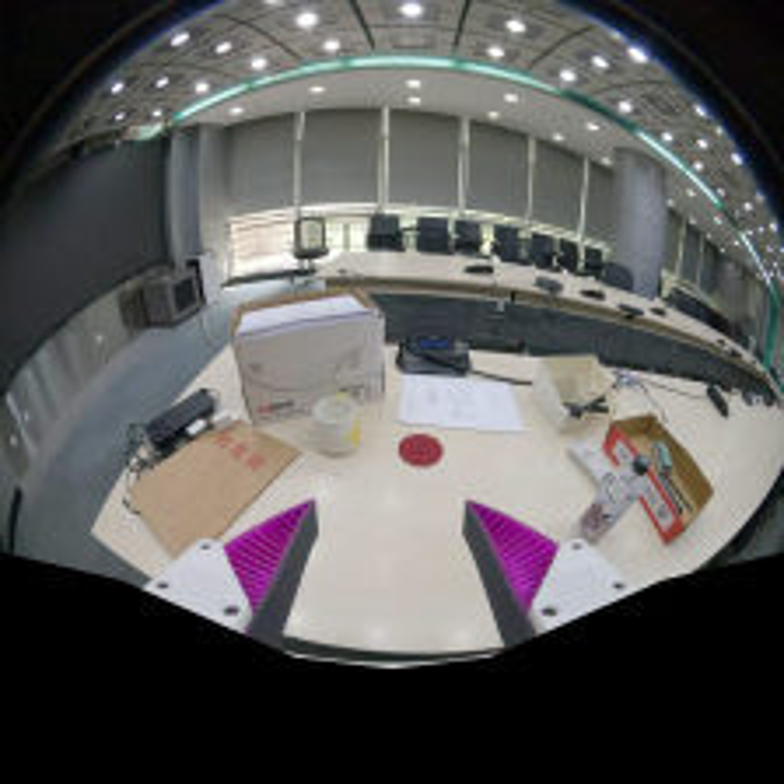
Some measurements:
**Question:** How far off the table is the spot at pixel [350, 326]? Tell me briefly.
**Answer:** The spot at pixel [350, 326] is 209 mm above the table.

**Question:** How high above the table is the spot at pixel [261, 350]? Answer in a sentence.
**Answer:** Measured up from the table, the spot at pixel [261, 350] is at 188 mm.

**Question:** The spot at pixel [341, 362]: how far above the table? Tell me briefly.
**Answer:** The spot at pixel [341, 362] is 128 mm above the table.

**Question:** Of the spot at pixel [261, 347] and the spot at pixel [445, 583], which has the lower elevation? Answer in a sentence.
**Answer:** Of the spot at pixel [261, 347] and the spot at pixel [445, 583], the spot at pixel [445, 583] is lower.

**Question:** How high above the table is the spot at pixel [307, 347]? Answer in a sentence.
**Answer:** Relative to the table, the height of the spot at pixel [307, 347] is 177 mm.

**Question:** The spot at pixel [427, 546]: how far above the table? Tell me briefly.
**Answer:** The spot at pixel [427, 546] is 0 mm above the table.

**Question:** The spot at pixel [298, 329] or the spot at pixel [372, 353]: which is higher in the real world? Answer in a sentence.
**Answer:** Of the spot at pixel [298, 329] and the spot at pixel [372, 353], the spot at pixel [298, 329] is higher.

